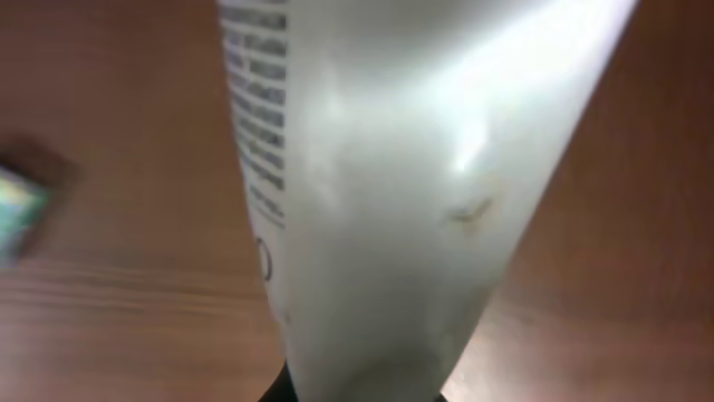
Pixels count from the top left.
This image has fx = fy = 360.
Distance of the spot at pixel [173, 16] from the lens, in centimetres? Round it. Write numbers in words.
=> Twenty-seven centimetres
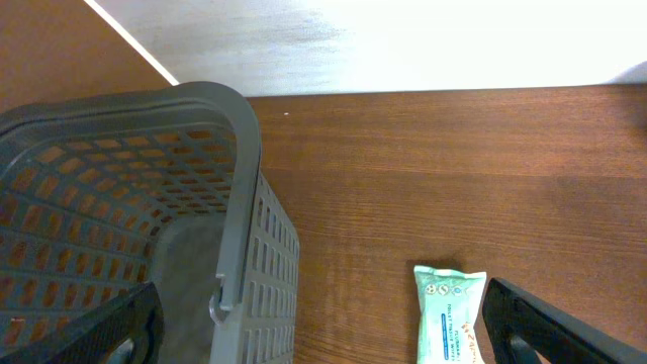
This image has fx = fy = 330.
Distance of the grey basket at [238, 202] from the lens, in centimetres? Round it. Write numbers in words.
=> Twenty-one centimetres
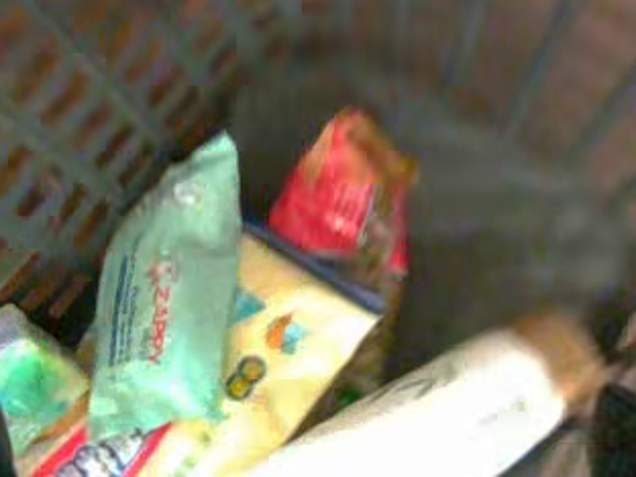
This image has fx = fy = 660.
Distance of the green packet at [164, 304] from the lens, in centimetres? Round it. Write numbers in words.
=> Twenty-eight centimetres
